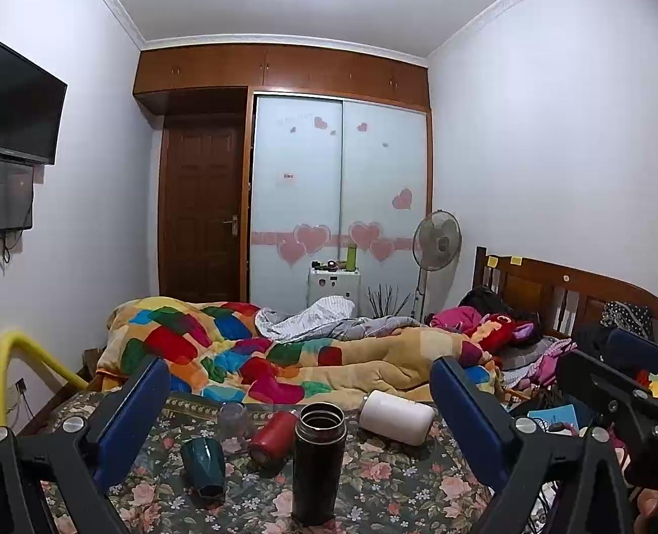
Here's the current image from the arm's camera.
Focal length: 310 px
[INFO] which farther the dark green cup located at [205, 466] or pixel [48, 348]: Pixel [48, 348].
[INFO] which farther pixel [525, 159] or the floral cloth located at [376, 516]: Pixel [525, 159].
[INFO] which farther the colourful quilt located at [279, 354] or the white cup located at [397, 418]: The colourful quilt.
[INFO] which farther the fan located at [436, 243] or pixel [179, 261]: Pixel [179, 261].
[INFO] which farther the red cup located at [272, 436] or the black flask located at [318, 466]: The red cup.
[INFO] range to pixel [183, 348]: 88.7 cm.
